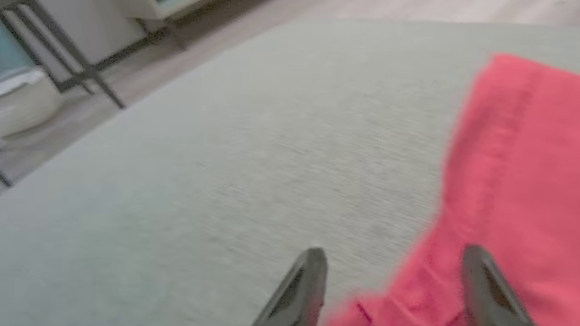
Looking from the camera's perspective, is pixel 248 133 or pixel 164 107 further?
pixel 164 107

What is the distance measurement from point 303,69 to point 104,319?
0.235 metres

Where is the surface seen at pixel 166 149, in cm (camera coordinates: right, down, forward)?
(-8.7, -0.8, 33.3)

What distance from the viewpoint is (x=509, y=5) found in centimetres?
120.8

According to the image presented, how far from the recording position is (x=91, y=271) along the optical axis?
0.812ft

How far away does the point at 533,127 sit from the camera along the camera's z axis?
0.113m

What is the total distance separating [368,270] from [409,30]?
0.875 feet

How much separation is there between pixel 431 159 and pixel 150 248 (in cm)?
15.4

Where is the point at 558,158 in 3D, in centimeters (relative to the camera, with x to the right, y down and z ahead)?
(7.3, -0.3, 10.4)

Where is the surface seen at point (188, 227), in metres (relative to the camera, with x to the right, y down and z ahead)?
(-0.053, 0.035, 0.237)

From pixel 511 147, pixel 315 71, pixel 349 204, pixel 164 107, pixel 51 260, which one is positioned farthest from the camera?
pixel 164 107

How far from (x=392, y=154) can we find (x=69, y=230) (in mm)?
215

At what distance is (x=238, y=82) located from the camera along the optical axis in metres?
0.395

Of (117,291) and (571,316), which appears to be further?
(117,291)

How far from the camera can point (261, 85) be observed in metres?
0.365

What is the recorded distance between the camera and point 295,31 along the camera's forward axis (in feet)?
1.587

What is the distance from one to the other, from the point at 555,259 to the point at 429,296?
0.108 feet

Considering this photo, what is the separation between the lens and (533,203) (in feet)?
0.328

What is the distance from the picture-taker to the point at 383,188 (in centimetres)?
19.3

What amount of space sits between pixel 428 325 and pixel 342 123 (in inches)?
6.96

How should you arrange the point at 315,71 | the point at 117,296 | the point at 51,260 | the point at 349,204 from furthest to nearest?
the point at 315,71
the point at 51,260
the point at 117,296
the point at 349,204

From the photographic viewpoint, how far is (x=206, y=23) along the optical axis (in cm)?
217.1

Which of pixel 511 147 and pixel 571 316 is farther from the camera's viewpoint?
pixel 511 147
